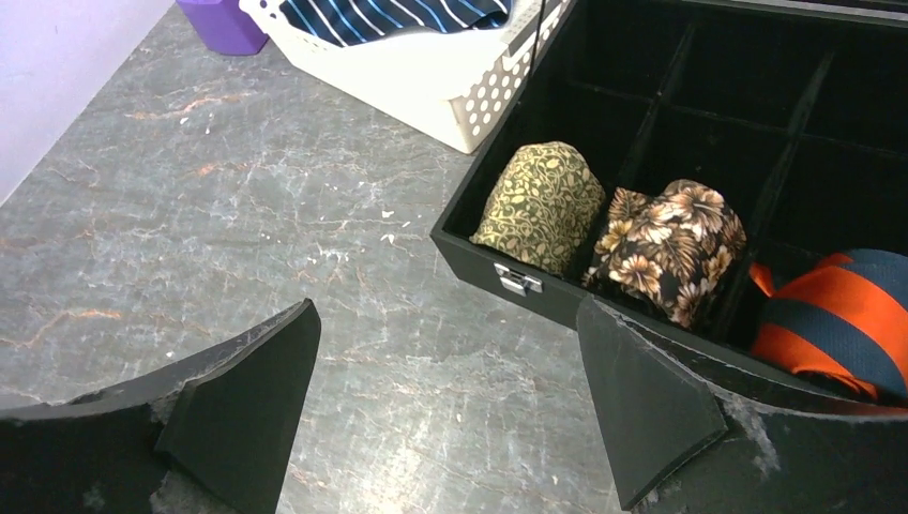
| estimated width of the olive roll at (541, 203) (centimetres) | 7 |
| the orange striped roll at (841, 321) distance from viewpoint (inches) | 8 |
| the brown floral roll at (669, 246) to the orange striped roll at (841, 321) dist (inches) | 3 |
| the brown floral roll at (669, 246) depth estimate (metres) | 0.23 |
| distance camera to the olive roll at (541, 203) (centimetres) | 26 |
